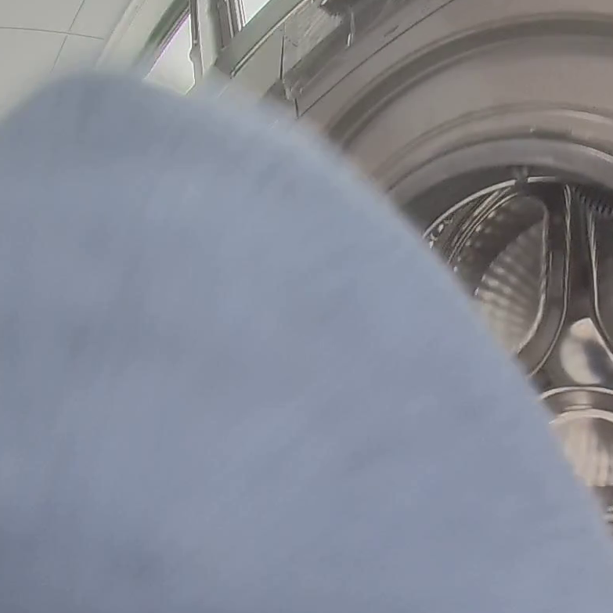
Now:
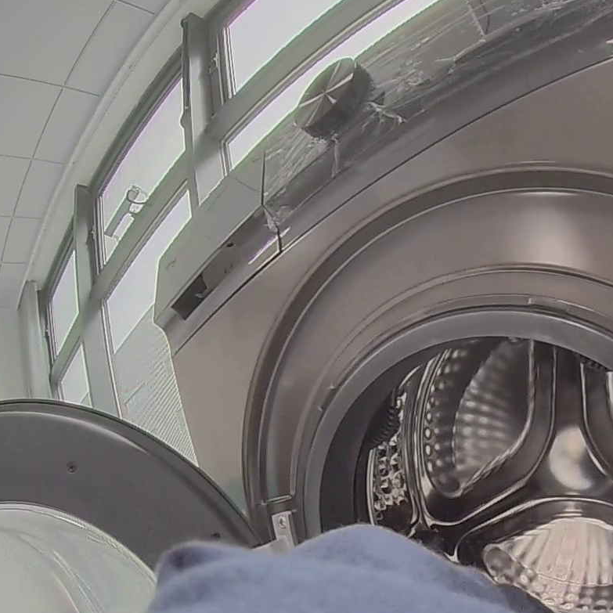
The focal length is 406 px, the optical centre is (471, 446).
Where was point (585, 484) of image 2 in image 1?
[598, 379]
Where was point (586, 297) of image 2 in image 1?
[586, 126]
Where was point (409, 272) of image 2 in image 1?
[420, 120]
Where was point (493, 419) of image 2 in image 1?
[506, 312]
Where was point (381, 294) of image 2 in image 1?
[393, 144]
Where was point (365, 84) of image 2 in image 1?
out of view
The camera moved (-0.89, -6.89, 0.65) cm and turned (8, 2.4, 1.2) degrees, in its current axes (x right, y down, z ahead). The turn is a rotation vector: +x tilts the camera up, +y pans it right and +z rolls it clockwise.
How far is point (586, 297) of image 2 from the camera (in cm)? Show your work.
Match in image 1: (586, 126)
Lens distortion: too large to triangulate
Depth ≈ 19.4 cm
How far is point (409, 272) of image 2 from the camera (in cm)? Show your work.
Match in image 1: (420, 120)
Lens distortion: too large to triangulate
Depth ≈ 23.3 cm
